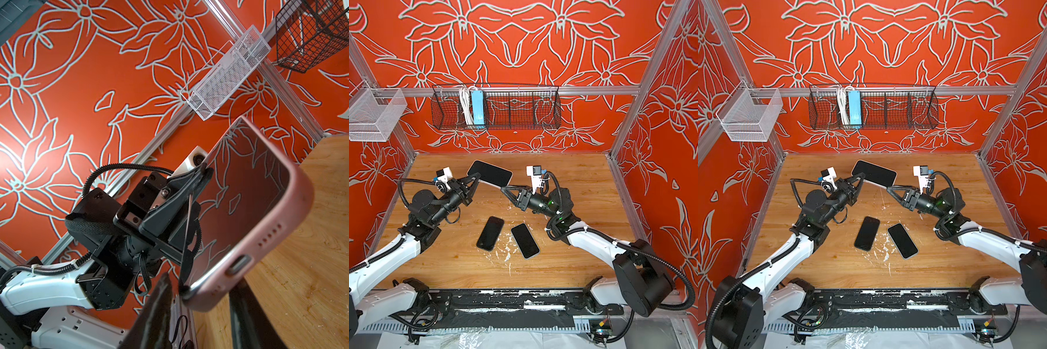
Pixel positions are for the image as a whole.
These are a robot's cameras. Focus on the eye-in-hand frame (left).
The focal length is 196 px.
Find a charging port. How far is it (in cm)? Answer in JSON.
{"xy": [238, 265], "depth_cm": 7.0}
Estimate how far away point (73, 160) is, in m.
0.640
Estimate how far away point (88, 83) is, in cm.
63.3
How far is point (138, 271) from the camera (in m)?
0.259
